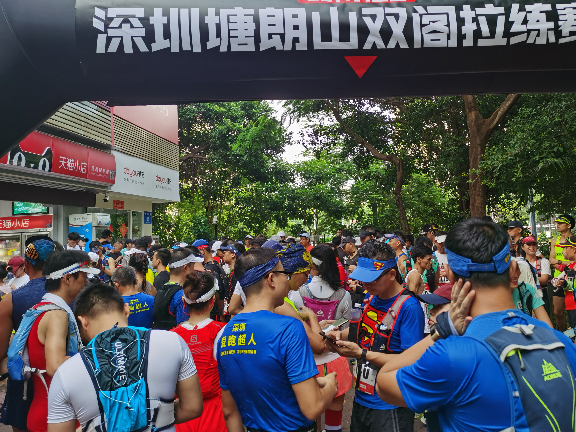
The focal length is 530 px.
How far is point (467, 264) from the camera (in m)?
1.417
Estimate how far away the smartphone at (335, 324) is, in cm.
276.0
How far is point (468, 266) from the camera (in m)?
1.417
